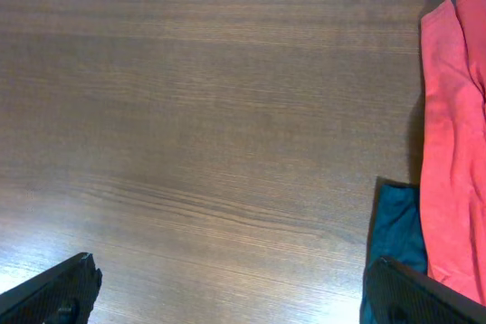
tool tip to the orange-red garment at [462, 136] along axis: 0.267 metres
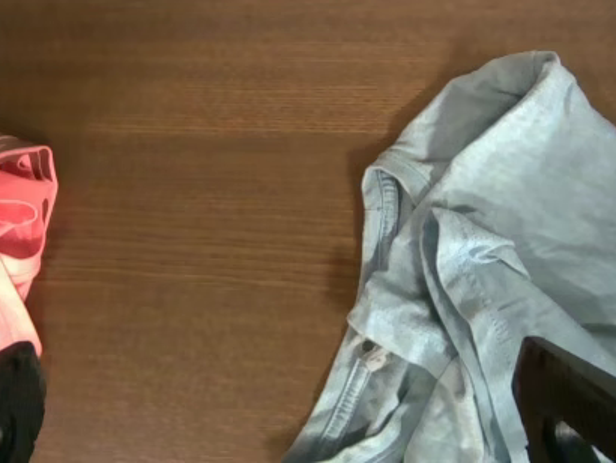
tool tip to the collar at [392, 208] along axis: 0.193 metres
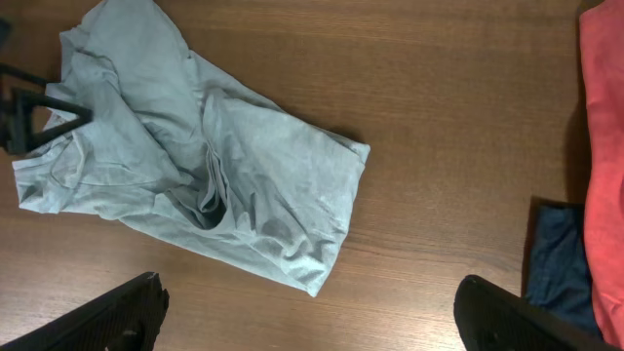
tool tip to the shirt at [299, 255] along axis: 0.223 metres
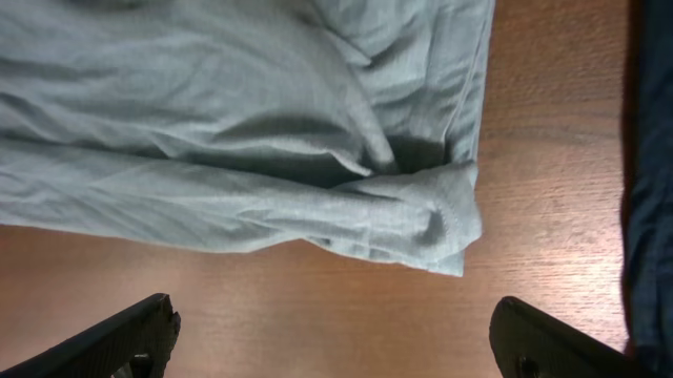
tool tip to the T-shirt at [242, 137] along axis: 0.151 metres
